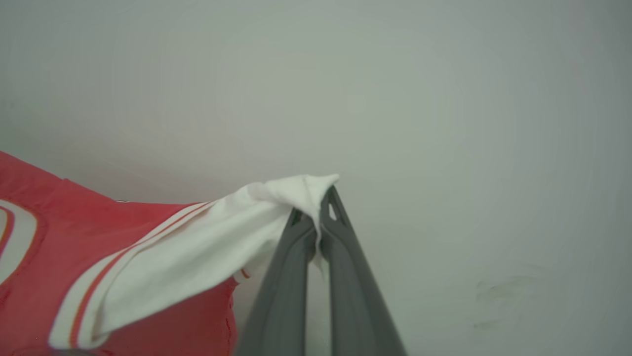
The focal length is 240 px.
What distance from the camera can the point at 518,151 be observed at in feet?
0.96

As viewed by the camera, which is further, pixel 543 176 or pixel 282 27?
pixel 543 176

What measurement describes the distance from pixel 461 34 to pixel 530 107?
12.3cm

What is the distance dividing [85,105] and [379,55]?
0.36 metres

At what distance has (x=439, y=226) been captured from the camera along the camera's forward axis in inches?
13.42

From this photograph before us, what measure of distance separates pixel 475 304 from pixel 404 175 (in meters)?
0.29

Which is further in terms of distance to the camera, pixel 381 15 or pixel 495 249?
pixel 495 249

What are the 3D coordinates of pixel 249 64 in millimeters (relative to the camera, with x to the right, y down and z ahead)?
(-71, -121, 264)

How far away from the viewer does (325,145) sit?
298 mm

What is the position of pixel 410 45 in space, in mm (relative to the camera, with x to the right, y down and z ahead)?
(101, -136, 251)

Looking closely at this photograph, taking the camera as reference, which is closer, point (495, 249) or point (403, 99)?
point (403, 99)

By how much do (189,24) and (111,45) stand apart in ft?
0.31

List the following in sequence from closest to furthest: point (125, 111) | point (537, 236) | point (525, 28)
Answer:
1. point (525, 28)
2. point (125, 111)
3. point (537, 236)

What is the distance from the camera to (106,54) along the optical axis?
10.32 inches

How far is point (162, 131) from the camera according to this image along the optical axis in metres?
0.30

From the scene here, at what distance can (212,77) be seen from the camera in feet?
0.89

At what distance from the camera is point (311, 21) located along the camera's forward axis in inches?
9.67

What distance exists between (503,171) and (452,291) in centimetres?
21.9

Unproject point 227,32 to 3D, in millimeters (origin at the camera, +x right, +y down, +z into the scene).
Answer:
(-92, -150, 252)

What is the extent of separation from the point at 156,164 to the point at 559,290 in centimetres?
66.6

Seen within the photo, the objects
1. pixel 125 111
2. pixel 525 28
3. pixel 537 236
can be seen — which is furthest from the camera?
pixel 537 236

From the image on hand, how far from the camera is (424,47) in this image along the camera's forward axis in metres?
0.25

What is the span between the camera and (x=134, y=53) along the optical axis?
262mm
